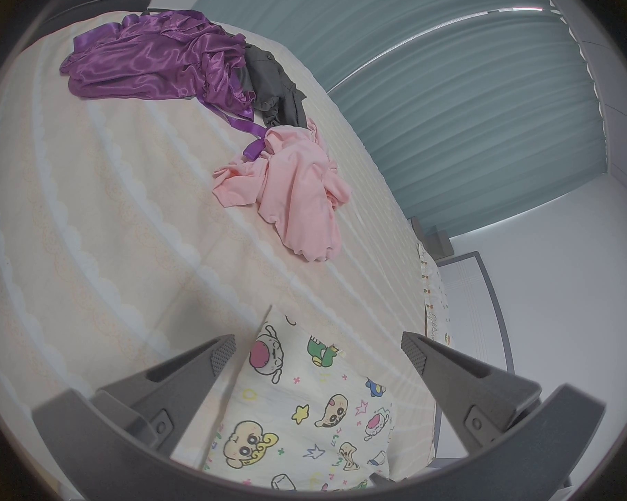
Can you tell how far pixel column 187, row 138 is from the camera? [cm] Tell me briefly. Maybe 17.7 centimeters.
Can you tell how far pixel column 384, row 126 is from the camera? [cm] Tell me briefly. Maybe 107.9 centimeters.
Can you tell how far pixel column 221, row 378 is from the camera? [cm] Tell me briefly. Maybe 13.6 centimeters.
Can you tell how far pixel column 388, row 125 is from the camera? [cm] Tell me briefly. Maybe 106.5 centimeters.
Can you tell how far pixel column 169, row 225 is from the camera? [cm] Tell me briefly. Maybe 14.5 centimeters.
Can you tell how far pixel column 414, row 226 is from the camera? [cm] Tell me briefly. Maybe 150.3 centimeters.
What is the depth value of pixel column 290, row 256? [cm] Tell me briefly. Somewhere near 25.5 centimeters.
how far away is pixel column 221, row 378 from pixel column 388, row 125
[cm] Tell me briefly. 151.9 centimeters
